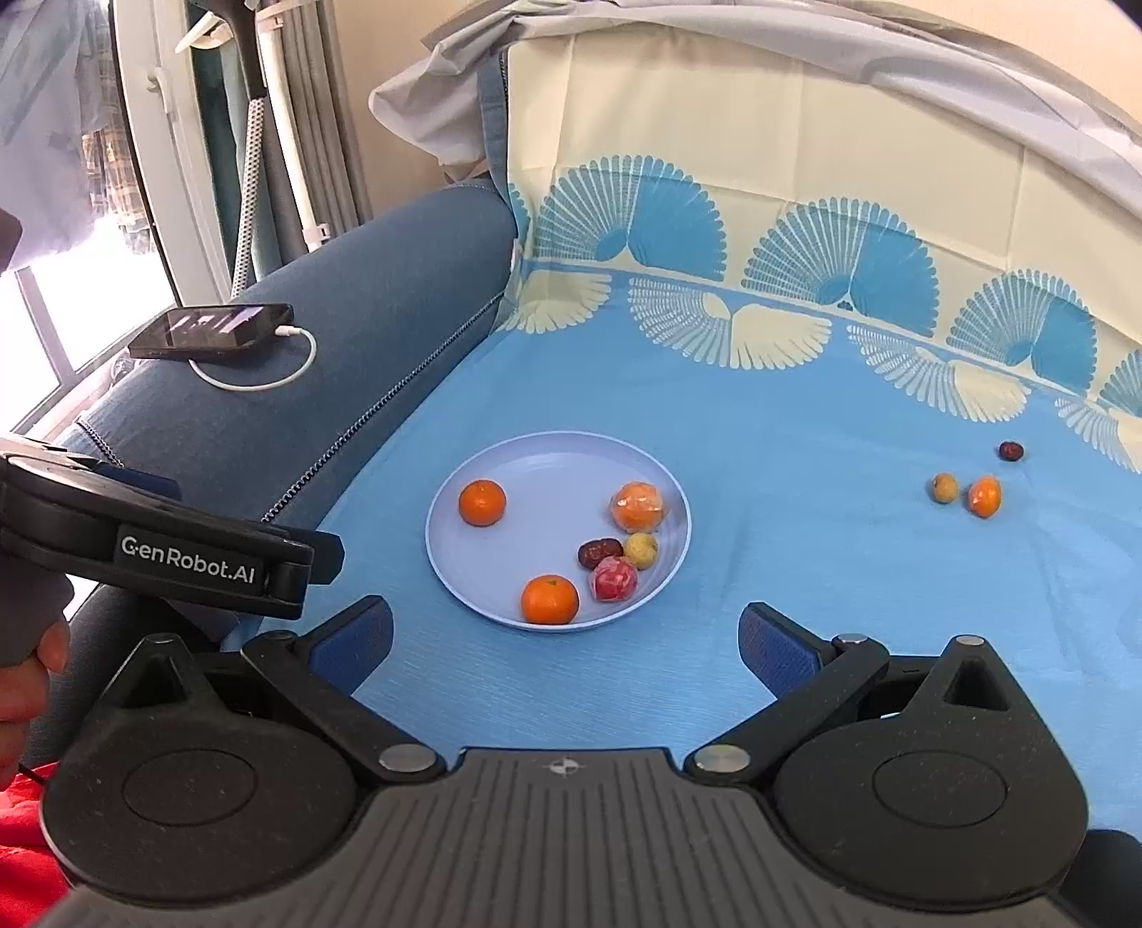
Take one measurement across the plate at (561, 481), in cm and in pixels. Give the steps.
Real size ≈ 19.9 cm
Edge pixels: (425, 532), (689, 532)
Size in the image = 689 - 425 = 264 px
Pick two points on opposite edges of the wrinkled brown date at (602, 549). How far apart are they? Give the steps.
Real size ≈ 3.3 cm
Edge pixels: (578, 561), (619, 541)
Size in the image = √((619 - 578)² + (561 - 541)²) = 46 px
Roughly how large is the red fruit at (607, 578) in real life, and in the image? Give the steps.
Real size ≈ 3.3 cm
Edge pixels: (589, 578), (637, 578)
Size in the image = 637 - 589 = 48 px
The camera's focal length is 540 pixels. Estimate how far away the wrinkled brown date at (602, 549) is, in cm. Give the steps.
Depth = focal length × real size / size in the image = 540 × 3.3 / 46 = 38.7 cm
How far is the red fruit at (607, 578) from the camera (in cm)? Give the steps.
Depth = focal length × real size / size in the image = 540 × 3.3 / 48 = 37.1 cm
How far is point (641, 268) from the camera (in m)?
0.688
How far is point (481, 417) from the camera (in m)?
0.536
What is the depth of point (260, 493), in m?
0.369
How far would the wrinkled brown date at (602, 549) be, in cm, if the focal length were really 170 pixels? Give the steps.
Depth = focal length × real size / size in the image = 170 × 3.3 / 46 = 12.2 cm
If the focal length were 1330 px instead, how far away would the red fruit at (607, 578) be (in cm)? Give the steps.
Depth = focal length × real size / size in the image = 1330 × 3.3 / 48 = 91.4 cm
